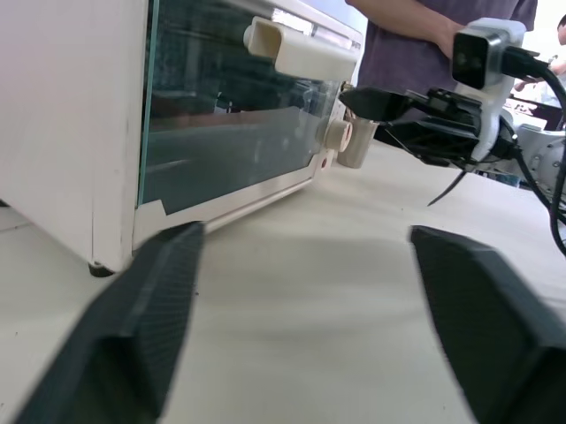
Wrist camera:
1. Of the surface at column 149, row 178 and the surface at column 528, row 182, which lies nearer to the camera?
Should be the surface at column 149, row 178.
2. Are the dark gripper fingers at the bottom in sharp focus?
No, they're blurry.
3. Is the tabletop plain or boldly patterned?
The tabletop is plain and pale, with no bold pattern.
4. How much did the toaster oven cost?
Can't tell from the photo.
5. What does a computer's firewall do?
Filters network traffic.
6. How much more remote from the camera is the point @ column 425, row 36 than the surface at column 183, row 286? Roughly is fine.
The gap is 30 inches.
